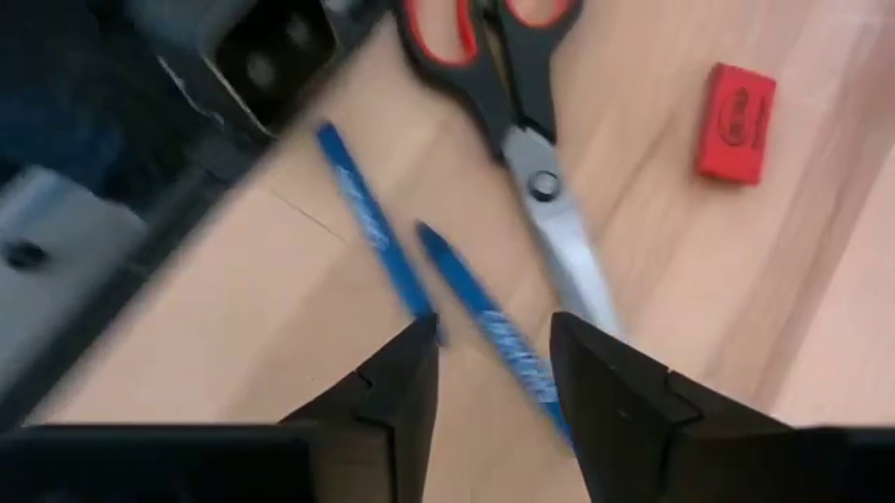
Aligning the fingers with the blue pen located at (x=501, y=333), as seen in the wrist camera, takes a vertical move of 2 cm down.
Counting only the direction the gripper points, the blue pen located at (x=501, y=333) is ahead of the jaw tips by 3 cm.
